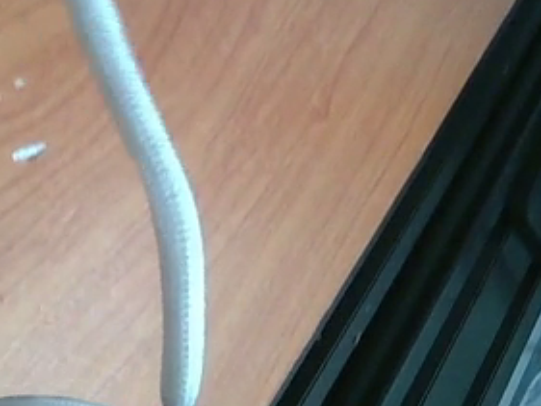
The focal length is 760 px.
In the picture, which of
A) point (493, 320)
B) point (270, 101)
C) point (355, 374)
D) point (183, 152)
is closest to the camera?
point (183, 152)

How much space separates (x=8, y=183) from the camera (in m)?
0.198

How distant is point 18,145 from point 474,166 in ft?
0.669

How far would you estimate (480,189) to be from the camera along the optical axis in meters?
0.332

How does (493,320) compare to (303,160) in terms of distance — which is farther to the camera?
(493,320)

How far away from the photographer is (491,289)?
13.02 inches

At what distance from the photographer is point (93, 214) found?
0.702 ft

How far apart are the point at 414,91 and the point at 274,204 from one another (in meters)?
0.088

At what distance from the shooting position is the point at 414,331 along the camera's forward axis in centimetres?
30.0

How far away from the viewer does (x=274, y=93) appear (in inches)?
10.27

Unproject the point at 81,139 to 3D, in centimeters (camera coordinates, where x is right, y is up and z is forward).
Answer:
(-5.5, 1.8, 21.3)

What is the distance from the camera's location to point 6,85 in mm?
199

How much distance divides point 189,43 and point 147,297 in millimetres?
82

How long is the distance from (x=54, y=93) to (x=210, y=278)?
0.247 ft

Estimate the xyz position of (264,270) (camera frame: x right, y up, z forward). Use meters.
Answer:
(-0.002, -0.022, 0.254)

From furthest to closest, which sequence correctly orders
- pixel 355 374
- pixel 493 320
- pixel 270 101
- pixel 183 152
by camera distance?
pixel 493 320 → pixel 355 374 → pixel 270 101 → pixel 183 152

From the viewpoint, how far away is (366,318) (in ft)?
0.941

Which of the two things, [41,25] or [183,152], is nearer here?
[41,25]

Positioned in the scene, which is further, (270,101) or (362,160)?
(362,160)

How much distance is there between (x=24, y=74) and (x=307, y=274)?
11.9cm

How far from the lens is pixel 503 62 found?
351 mm

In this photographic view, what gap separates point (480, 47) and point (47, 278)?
0.725 ft

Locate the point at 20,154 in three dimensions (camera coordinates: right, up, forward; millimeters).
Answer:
(-69, 13, 200)
